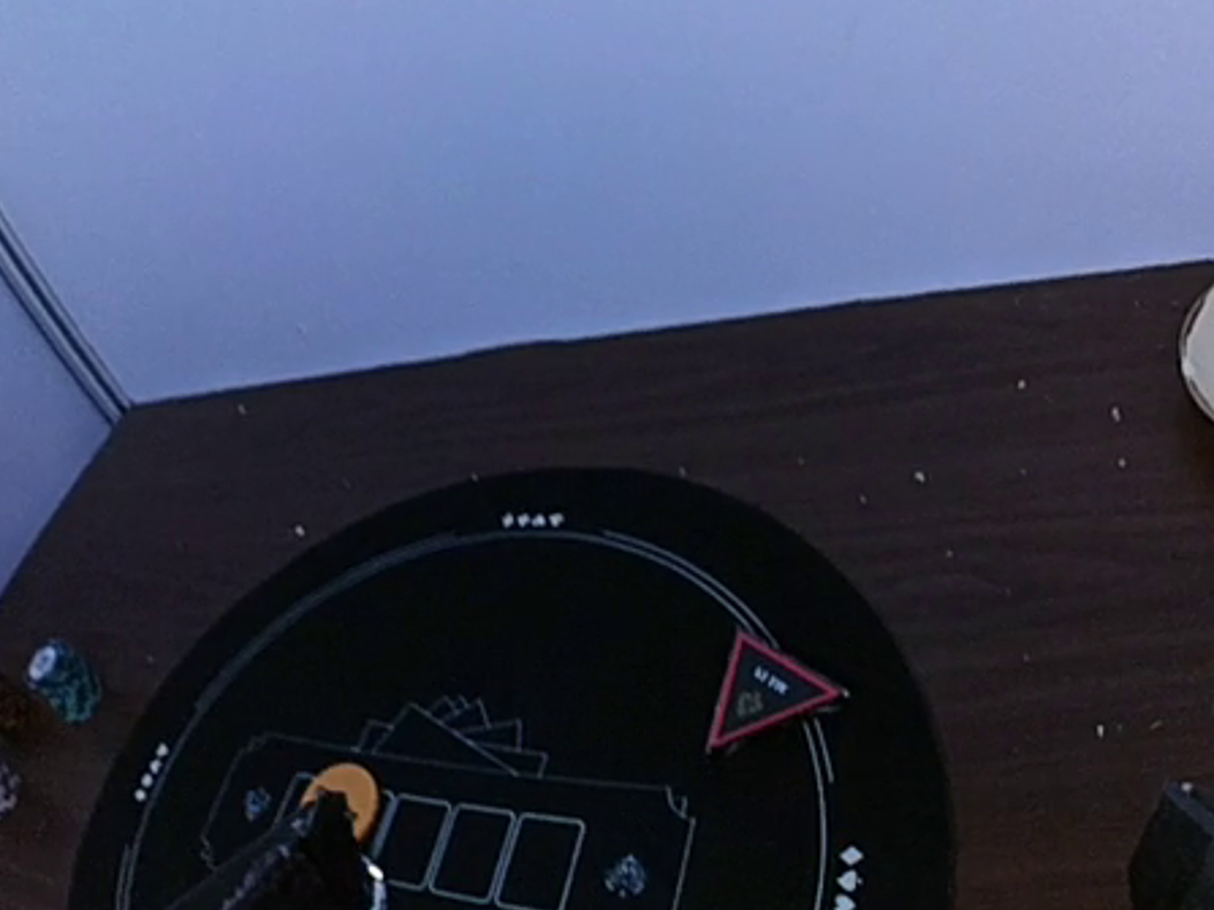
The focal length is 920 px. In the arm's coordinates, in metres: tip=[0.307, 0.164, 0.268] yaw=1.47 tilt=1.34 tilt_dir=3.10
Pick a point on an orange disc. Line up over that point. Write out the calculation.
Orange disc: pixel (346, 778)
Spot straight below the gripper: below the picture
Offset right in the picture: about -0.280 m
Offset up in the picture: about 0.158 m
Picture right, in the arm's axes = (cos(yaw), sin(yaw)) = (cos(1.47), sin(1.47)) = (0.101, 0.995)
Picture up, in the arm's axes = (-sin(yaw), cos(yaw)) = (-0.995, 0.101)
Move = offset right * picture right + offset up * picture up = -0.280 * (0.101, 0.995) + 0.158 * (-0.995, 0.101) = (-0.185, -0.263) m
Target = tip + move = (0.307, 0.164) + (-0.185, -0.263) = (0.122, -0.099) m
Length of the move = sqrt((-0.185)^2 + (-0.263)^2) = 0.322 m
Lined up before the move (within 0.02 m)? 0.322 >= 0.02, so no
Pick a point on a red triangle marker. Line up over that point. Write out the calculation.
Red triangle marker: pixel (769, 688)
Spot straight below the gripper: below the picture
Offset right in the picture: about -0.058 m
Offset up in the picture: about 0.183 m
Picture right, in the arm's axes = (cos(yaw), sin(yaw)) = (cos(1.47), sin(1.47)) = (0.101, 0.995)
Picture up, in the arm's axes = (-sin(yaw), cos(yaw)) = (-0.995, 0.101)
Move = offset right * picture right + offset up * picture up = -0.058 * (0.101, 0.995) + 0.183 * (-0.995, 0.101) = (-0.188, -0.039) m
Target = tip + move = (0.307, 0.164) + (-0.188, -0.039) = (0.119, 0.125) m
Length of the move = sqrt((-0.188)^2 + (-0.039)^2) = 0.192 m
Lined up before the move (within 0.02 m)? 0.192 >= 0.02, so no
